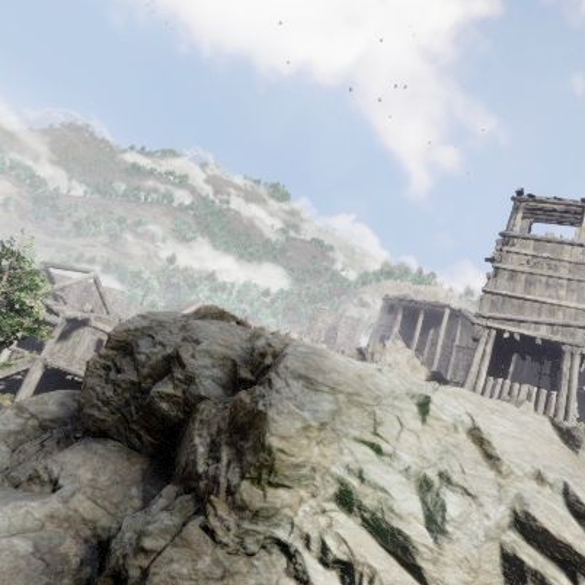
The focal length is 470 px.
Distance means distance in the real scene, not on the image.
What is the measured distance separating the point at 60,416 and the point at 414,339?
27.6 m

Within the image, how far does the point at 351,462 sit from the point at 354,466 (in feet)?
0.37

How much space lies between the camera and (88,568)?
9718mm

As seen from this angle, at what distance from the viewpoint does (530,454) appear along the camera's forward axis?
8194 mm

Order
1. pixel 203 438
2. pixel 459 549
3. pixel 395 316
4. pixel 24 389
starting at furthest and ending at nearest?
pixel 395 316 → pixel 24 389 → pixel 203 438 → pixel 459 549

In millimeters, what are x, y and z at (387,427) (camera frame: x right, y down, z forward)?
(1848, 2546, 8765)

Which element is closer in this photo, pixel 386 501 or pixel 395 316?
pixel 386 501

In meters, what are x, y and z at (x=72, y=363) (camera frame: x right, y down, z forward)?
(-12.09, 3.93, 28.69)

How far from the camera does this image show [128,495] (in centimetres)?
1127

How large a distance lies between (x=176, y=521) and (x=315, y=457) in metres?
2.43

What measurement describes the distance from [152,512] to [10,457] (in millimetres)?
6891

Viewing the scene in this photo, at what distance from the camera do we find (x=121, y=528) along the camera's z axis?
8598 mm

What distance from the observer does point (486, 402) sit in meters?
9.91

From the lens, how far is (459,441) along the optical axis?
8.57 m

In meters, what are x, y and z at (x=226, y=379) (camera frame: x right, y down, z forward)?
(-1.58, 2.21, 12.43)

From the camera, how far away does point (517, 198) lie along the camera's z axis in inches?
679

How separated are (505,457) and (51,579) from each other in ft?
27.1

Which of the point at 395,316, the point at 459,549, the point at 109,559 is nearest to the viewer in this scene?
the point at 459,549

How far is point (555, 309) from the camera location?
49.9 ft

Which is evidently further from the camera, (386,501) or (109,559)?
(109,559)

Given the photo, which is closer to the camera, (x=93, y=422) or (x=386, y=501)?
(x=386, y=501)

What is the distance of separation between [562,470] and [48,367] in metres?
30.4

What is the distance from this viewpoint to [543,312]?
1538cm
